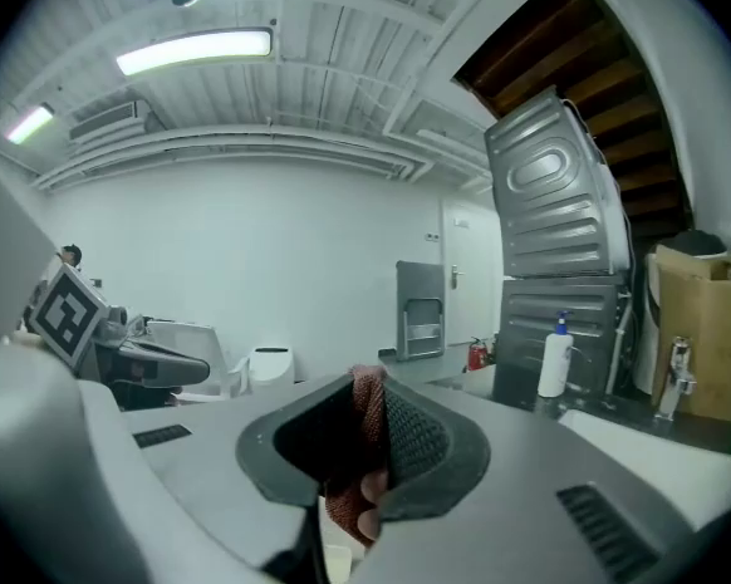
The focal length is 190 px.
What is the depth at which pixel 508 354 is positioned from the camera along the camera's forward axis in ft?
2.493

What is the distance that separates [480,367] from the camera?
3.655 feet

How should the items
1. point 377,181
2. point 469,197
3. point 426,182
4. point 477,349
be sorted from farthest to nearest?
point 469,197 > point 426,182 > point 377,181 > point 477,349

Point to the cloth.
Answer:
(347,502)

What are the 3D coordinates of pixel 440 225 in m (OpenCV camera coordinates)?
(1.040, -0.923, 2.457)

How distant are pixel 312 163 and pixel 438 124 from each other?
4.915 ft

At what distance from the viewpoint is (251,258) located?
1.754 metres

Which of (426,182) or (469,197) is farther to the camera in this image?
(469,197)

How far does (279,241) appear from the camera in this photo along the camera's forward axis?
1841 mm

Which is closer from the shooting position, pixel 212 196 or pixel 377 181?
pixel 212 196

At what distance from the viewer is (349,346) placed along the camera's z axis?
6.814 feet

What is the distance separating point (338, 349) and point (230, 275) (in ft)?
4.502

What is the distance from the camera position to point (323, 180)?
1.981m

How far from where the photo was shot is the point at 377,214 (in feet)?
7.151

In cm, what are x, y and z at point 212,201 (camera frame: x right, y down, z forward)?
(-165.3, -96.3, 161.1)

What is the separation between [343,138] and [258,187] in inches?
41.35

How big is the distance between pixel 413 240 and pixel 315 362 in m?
1.858

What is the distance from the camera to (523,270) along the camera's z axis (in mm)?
698
